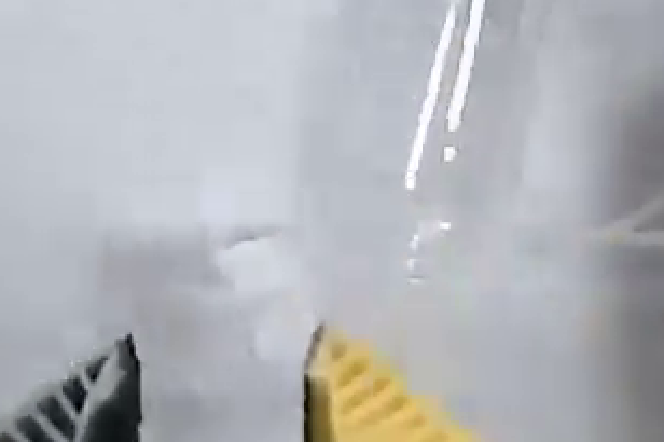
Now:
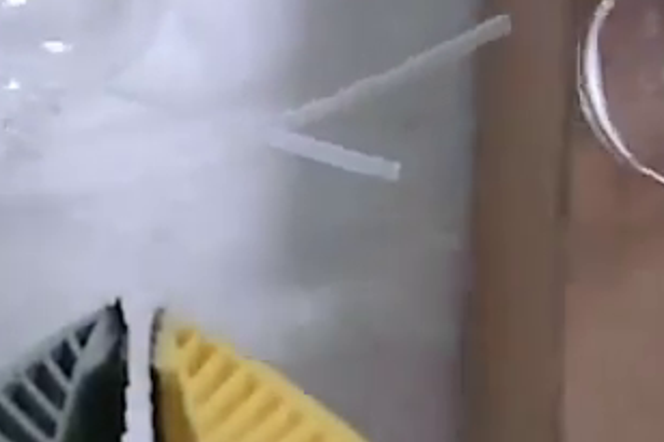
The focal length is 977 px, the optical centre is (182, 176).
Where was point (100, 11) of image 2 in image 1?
[474, 174]
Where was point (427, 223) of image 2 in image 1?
out of view
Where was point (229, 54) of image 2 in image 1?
[571, 190]
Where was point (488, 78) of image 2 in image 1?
out of view
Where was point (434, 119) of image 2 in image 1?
out of view
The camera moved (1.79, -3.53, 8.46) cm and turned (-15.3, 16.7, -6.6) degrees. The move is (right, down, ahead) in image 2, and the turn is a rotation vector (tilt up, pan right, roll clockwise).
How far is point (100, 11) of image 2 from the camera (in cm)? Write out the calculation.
In image 1: (474, 174)
Lens distortion: small
With the camera's turn undone = (474, 174) rotated by (15.3, -16.7, 6.6) degrees = (198, -71)
Parallax in x = 198 − 100 = 98 px
Pixels from centre = 198 − 182 = 16 px
Depth = (focal length × move right − pixels from centre × move ahead) ÷ parallax = (977 × 1.79 − 16 × 8.46) ÷ 98 = (1748.83 − 135.36) ÷ 98 = 1613.47 ÷ 98 = 16.5 cm
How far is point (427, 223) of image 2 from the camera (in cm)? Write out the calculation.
In image 1: out of view, so can't triangulate
Depth by eye ≈ 16.5 cm
